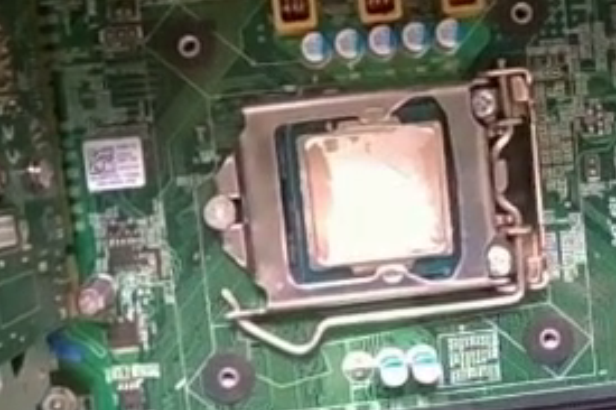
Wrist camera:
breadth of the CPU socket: 7.2 cm
